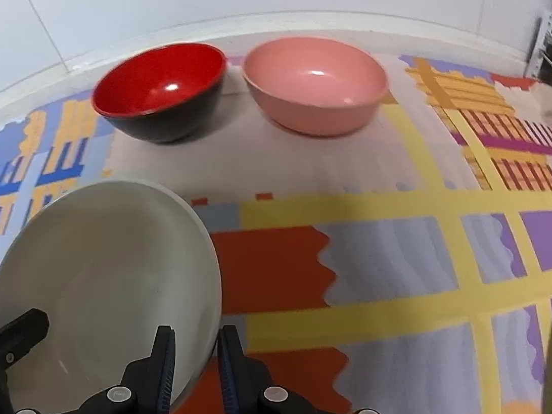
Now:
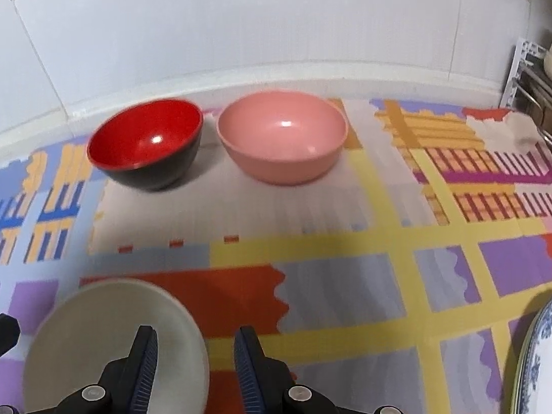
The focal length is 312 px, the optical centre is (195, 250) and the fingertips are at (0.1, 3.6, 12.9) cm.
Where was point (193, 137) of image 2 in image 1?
[215, 82]
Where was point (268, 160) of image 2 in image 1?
[304, 106]
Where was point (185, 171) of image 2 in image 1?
[205, 121]
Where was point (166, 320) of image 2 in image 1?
[193, 292]
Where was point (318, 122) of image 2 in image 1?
[353, 71]
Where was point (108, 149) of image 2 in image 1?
[117, 97]
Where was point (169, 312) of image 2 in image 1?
[196, 281]
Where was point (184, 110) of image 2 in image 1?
[203, 54]
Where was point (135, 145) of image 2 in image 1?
[147, 93]
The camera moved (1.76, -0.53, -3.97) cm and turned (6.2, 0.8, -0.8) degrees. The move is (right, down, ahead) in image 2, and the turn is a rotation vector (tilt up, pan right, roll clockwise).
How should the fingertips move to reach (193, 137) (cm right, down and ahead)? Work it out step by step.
Match in image 1: (215, 82)
Lens distortion: too large to triangulate
Estimated depth ≈ 26.0 cm
Right of the camera ≈ -0.2 cm
Down from the camera ≈ -9.9 cm
From the fingertips = (right, down, depth) − fingertips = (-0.2, -9.9, 26.0) − (0.1, 3.6, 12.9) = (-0.3, -13.5, 13.1) cm
Between the fingers? no
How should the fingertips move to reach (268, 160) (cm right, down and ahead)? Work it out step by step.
Match in image 1: (304, 106)
Lens distortion: too large to triangulate
Estimated depth ≈ 24.0 cm
Right of the camera ≈ 5.9 cm
Down from the camera ≈ -7.3 cm
From the fingertips = (right, down, depth) − fingertips = (5.9, -7.3, 24.0) − (0.1, 3.6, 12.9) = (5.8, -10.9, 11.1) cm
Between the fingers? no
